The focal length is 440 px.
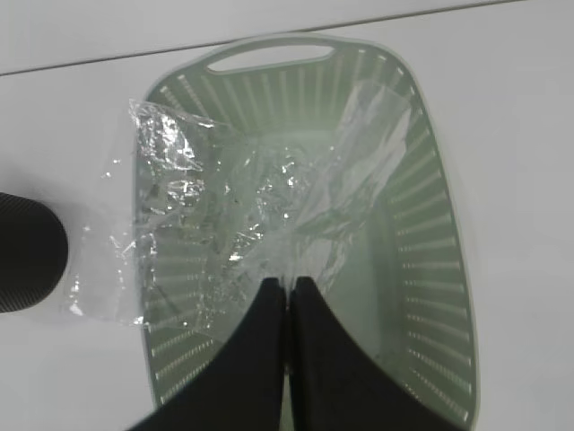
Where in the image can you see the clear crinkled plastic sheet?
(242, 210)

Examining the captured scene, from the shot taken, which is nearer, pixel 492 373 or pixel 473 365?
pixel 473 365

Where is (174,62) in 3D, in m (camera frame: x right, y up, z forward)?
(-0.084, 0.100, 0.324)

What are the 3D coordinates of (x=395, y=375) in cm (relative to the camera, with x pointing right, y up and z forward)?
(6.7, -11.0, 27.6)

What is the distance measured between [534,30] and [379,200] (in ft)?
0.556

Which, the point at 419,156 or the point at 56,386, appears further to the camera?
the point at 56,386

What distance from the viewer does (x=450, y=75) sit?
12.34 inches

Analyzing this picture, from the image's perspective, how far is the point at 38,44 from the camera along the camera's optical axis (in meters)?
0.332

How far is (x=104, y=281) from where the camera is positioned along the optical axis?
0.308m

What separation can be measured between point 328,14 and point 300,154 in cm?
10.7

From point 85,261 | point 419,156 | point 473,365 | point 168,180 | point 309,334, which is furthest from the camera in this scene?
point 85,261

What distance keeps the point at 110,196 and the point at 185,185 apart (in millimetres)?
68

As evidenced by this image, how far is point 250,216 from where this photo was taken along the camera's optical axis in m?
0.293

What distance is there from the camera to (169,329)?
239mm

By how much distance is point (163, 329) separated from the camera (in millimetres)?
233

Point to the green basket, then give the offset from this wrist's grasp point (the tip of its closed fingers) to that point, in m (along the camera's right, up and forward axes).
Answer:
[430, 270], offset (0.078, -0.013, 0.117)

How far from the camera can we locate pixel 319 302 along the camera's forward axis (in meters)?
0.101

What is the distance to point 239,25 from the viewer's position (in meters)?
0.324

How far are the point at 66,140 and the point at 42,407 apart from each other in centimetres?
18.5
